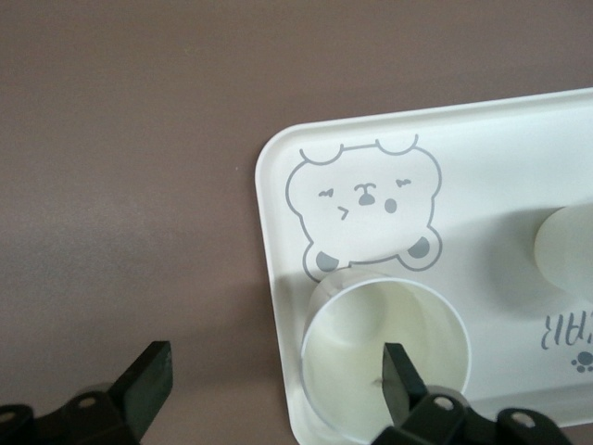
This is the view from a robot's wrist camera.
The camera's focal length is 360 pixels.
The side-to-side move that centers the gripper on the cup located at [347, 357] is 42 mm to the right.
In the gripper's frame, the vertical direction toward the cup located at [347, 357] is down.
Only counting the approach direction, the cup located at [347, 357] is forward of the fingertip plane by 67 mm.
